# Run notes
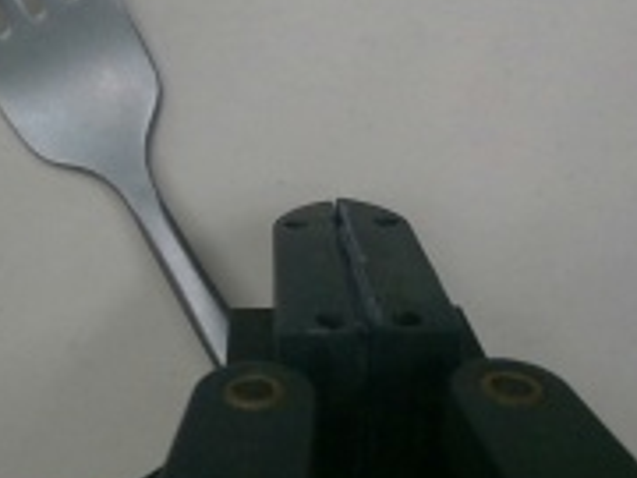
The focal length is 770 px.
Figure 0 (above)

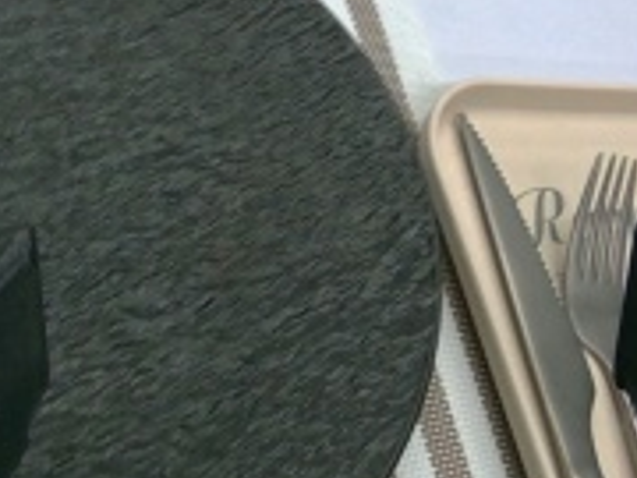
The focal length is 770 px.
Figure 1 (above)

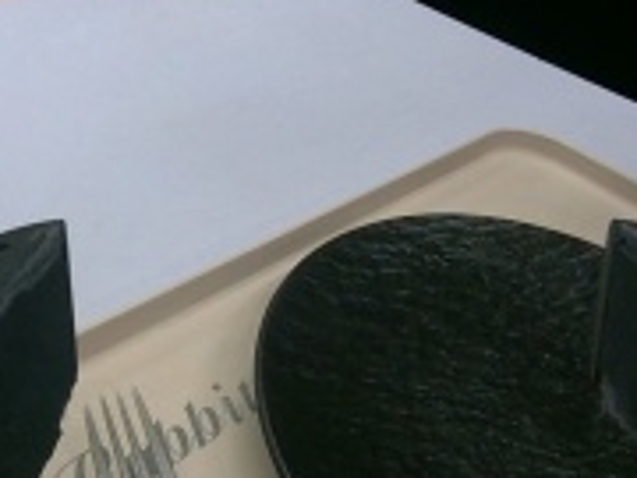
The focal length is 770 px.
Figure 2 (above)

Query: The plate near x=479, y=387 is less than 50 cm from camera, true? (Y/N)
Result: Y
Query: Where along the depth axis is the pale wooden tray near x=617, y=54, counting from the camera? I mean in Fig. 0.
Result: 12.4 cm
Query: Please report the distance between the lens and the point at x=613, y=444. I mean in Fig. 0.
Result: 6.5 cm
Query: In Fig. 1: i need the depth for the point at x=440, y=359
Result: 22.2 cm
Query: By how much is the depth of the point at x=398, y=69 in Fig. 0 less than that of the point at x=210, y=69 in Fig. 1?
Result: 9.5 cm
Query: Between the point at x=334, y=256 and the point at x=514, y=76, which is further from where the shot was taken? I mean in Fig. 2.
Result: the point at x=514, y=76
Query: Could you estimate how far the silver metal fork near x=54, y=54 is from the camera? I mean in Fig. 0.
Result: 11.6 cm
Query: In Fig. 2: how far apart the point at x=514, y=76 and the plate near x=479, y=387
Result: 33.1 cm
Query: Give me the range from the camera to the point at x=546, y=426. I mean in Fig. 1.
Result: 22.2 cm
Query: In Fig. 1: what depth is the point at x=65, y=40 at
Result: 20.3 cm
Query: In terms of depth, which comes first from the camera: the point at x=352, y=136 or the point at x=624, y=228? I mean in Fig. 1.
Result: the point at x=352, y=136
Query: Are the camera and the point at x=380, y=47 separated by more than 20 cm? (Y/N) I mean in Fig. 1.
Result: Y
